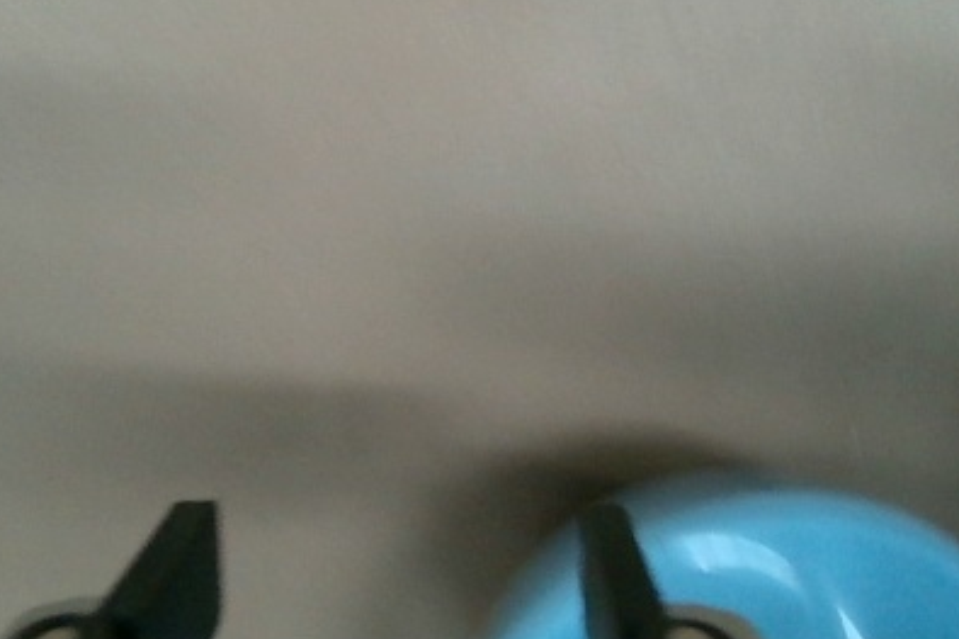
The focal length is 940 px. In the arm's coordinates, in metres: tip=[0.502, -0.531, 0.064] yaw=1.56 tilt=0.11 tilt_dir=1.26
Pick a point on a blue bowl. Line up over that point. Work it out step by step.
Blue bowl: pixel (829, 572)
Going straight down, the gripper lands at: (386, 449)
Error right in the picture ≈ 0.105 m
Error up in the picture ≈ -0.030 m
Picture right, in the arm's axes = (cos(yaw), sin(yaw)) = (cos(1.56), sin(1.56)) = (0.011, 1.000)
Picture up, in the arm's axes = (-sin(yaw), cos(yaw)) = (-1.000, 0.011)
Move = error right × picture right + error up × picture up = 0.105 × (0.011, 1.000) + (-0.030) × (-1.000, 0.011) = (0.031, 0.105) m
Target = tip + move = (0.502, -0.531) + (0.031, 0.105) = (0.533, -0.426) m
Distance to move = √(0.031² + 0.105²) = 0.109 m
Lined up already (within 0.02 m)? 0.109 ≥ 0.02, so no
